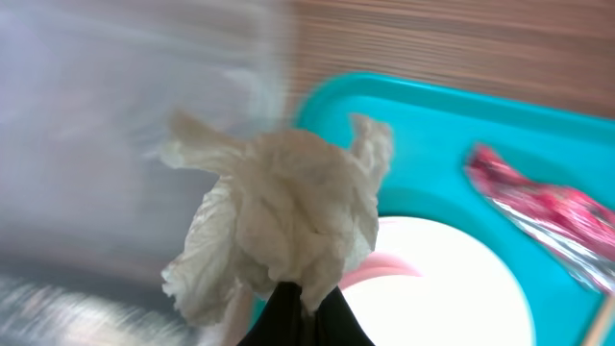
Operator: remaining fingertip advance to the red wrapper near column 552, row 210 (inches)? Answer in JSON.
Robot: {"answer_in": 4.2}
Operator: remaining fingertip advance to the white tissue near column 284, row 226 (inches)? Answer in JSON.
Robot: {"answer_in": 0.5}
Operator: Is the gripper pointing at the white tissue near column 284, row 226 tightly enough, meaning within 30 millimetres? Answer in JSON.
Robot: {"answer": true}
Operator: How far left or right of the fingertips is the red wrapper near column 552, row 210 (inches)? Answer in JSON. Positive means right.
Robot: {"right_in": 6.5}
